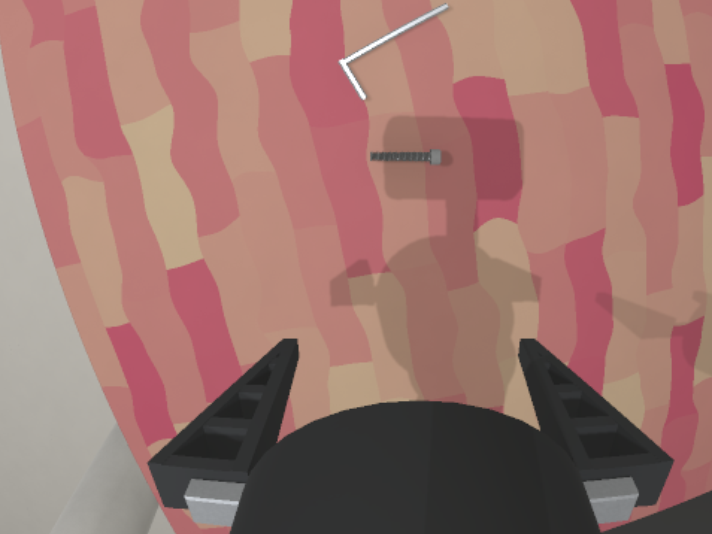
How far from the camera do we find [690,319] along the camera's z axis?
34.9 cm

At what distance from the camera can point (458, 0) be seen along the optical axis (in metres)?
0.283

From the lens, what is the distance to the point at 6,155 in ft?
3.113

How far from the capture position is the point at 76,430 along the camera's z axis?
114.5cm

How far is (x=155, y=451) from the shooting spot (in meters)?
0.369

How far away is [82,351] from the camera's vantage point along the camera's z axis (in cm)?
108.3

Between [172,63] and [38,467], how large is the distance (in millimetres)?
1342

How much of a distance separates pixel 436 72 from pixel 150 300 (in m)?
0.233

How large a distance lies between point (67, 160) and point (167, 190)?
74 millimetres

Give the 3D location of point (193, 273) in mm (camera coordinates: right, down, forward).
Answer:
(-105, 4, 329)

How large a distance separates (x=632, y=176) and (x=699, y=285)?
0.358ft

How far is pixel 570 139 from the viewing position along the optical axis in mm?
309

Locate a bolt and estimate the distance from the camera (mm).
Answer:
(430, 155), 304 mm

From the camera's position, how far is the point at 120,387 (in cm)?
35.2

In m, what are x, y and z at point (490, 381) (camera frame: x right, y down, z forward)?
(0.094, 0.081, 0.358)

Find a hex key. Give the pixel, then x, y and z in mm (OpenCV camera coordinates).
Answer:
(382,41), at (14, -131, 287)
